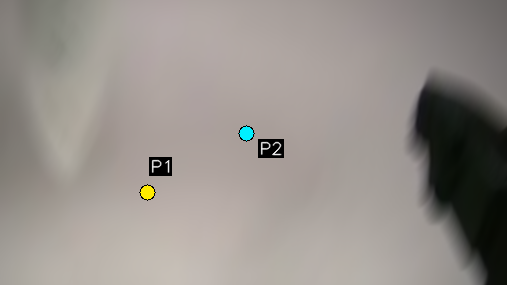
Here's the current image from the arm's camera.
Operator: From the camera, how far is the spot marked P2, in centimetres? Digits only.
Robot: 34.9
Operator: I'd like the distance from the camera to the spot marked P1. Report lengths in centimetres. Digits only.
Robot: 33.0
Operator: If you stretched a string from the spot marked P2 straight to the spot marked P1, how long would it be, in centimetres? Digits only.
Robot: 6.7
